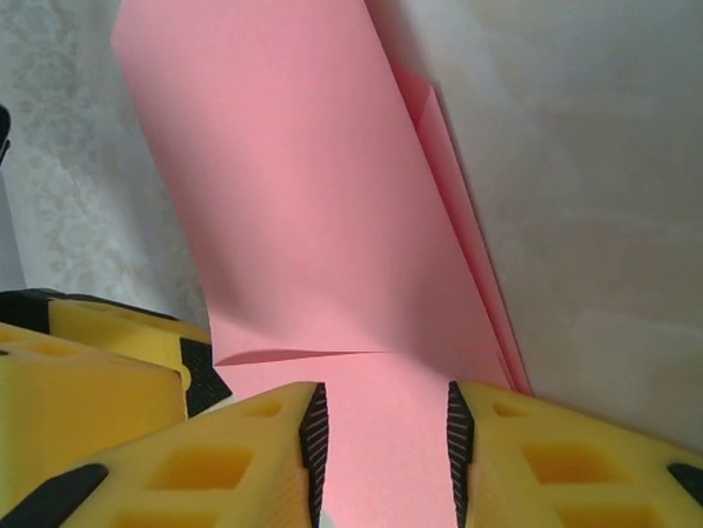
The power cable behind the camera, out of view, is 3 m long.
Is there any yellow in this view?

Yes, there is yellow in this view.

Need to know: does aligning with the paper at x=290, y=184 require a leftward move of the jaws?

yes

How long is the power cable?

The power cable is 3 m long.

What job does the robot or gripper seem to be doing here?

Folding or handling a pink sheet, it seems.

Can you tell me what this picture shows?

A pair of yellow gripper fingers with black ridged tips points at folded pink sheet material lying on a pale, mottled surface, with another yellow and black object at the left.

